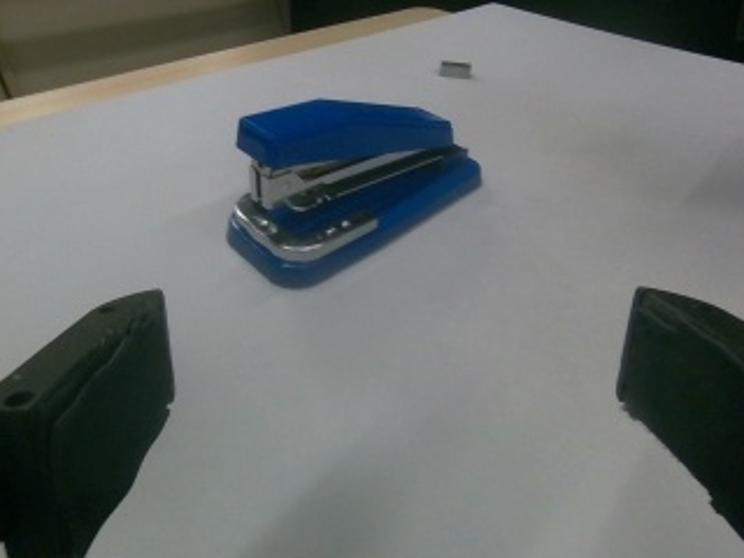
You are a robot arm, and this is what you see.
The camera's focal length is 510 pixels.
For a 0.1 m opening, is the blue stapler at [361, 168] narrow enough?
Answer:
yes
What is the length of the blue stapler at [361, 168] at its widest or tallest, whichever is longer?
Answer:
0.108 m
